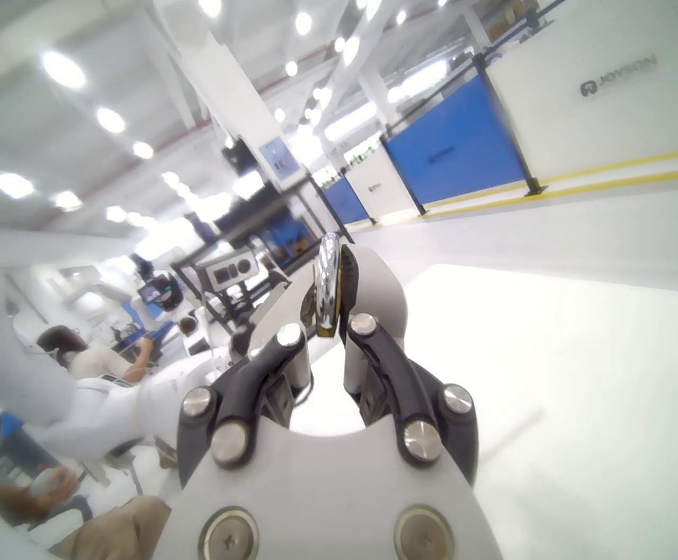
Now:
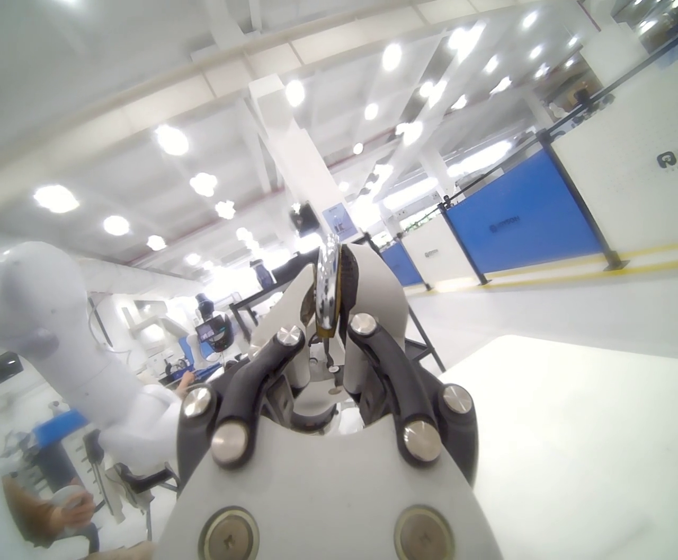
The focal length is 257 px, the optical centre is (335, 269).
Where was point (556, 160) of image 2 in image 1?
[490, 87]
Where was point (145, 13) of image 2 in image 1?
out of view
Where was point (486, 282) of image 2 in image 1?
[425, 212]
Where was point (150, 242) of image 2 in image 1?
[61, 201]
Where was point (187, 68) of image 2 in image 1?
out of view
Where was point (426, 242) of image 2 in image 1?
[369, 176]
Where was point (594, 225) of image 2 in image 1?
[520, 152]
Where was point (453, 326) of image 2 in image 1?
[397, 256]
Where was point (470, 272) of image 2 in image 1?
[410, 203]
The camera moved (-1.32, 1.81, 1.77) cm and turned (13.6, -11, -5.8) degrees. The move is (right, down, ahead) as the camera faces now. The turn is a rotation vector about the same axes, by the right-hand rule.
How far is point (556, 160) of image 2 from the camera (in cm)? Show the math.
In image 1: (490, 87)
Lens distortion: too large to triangulate
Estimated depth ≈ 179.7 cm
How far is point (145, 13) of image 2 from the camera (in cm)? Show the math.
In image 1: out of view, so can't triangulate
Estimated depth ≈ 209.0 cm
